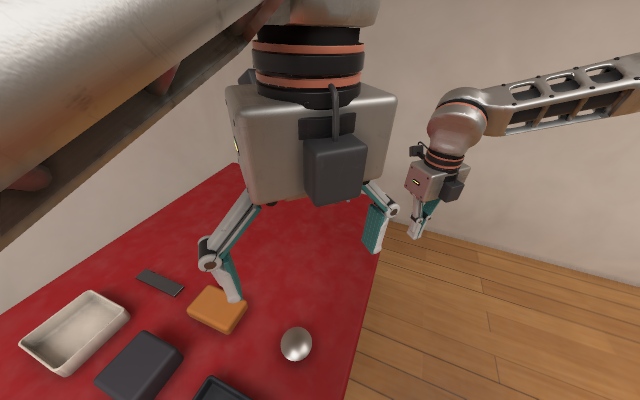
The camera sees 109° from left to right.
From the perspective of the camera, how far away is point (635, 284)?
1463 millimetres

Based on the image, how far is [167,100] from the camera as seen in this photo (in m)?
0.082

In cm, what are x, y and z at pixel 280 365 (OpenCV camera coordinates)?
(-7.4, 31.1, 43.4)

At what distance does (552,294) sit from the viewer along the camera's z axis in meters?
1.407

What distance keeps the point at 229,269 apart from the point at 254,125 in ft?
0.418

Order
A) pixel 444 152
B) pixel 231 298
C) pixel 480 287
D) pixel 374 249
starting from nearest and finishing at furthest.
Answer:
pixel 231 298
pixel 374 249
pixel 444 152
pixel 480 287

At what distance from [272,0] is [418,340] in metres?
1.449

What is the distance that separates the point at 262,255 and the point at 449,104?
547mm

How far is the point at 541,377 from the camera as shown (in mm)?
1068

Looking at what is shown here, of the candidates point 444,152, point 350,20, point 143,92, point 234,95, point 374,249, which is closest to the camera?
point 143,92

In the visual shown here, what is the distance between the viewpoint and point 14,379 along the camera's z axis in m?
0.407

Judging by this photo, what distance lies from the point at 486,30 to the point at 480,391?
5.400ft

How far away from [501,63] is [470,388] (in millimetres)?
1526

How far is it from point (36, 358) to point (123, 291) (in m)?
0.156

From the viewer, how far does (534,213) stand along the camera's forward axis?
1.454 m

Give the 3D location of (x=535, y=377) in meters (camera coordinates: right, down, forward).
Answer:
(0.996, 0.820, 1.067)

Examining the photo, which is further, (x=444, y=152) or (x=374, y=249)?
(x=444, y=152)

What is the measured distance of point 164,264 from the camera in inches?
23.86

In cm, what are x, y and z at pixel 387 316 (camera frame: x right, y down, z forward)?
(37.2, 64.3, 127.4)

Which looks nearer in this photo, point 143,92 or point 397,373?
point 143,92

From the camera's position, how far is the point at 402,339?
1182mm

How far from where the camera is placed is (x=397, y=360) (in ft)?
3.631

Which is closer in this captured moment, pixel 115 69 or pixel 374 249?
pixel 115 69
